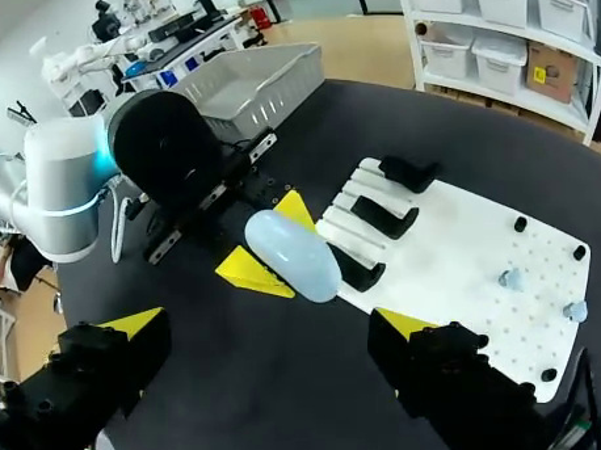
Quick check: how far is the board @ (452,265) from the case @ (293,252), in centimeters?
17.2 centimeters or so.
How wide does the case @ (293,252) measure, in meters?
Around 0.026 meters, I'd say.
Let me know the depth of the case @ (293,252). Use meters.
It's 0.120 meters away.
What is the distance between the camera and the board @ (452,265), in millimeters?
Somewhere near 207 millimeters.
